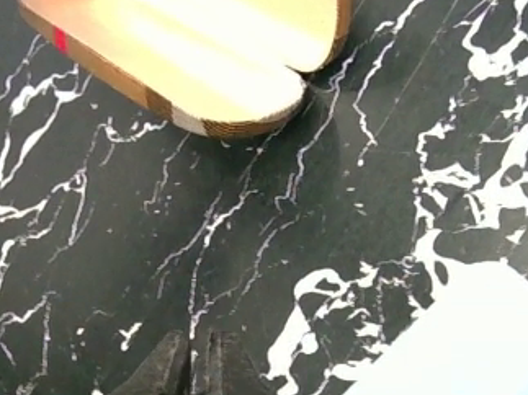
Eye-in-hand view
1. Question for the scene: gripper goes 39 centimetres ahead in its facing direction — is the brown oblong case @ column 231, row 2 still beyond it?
Nope.
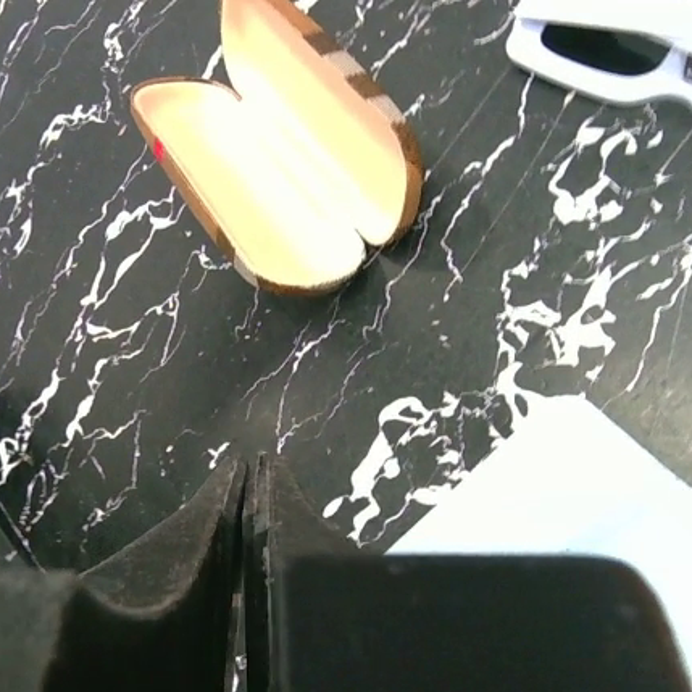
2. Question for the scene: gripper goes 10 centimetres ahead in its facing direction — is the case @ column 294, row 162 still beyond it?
Yep.
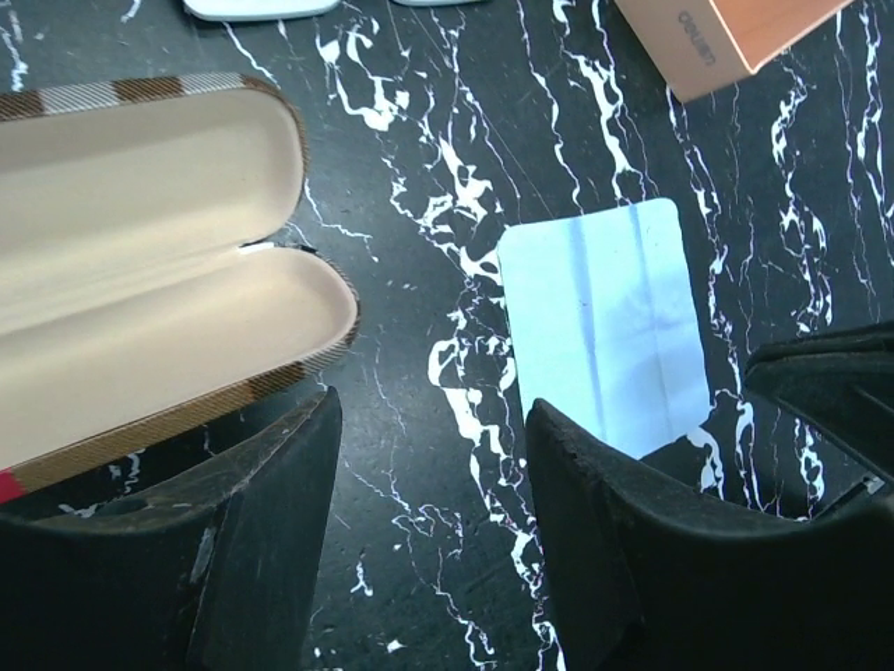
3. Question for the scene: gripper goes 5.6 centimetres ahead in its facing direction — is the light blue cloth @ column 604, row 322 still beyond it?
Yep.
